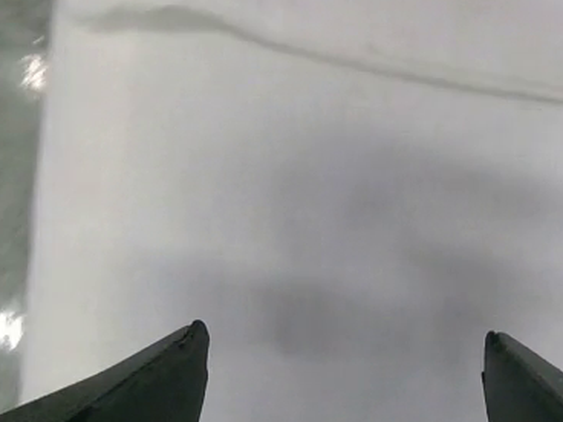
From the gripper's point of view, is the white cloth at [351, 220] more than 4.1cm off center from its aim line? Yes or no?
No.

Does a forward move of 10cm take the gripper's fingertips past the white cloth at [351, 220]? Yes or no?
Yes.

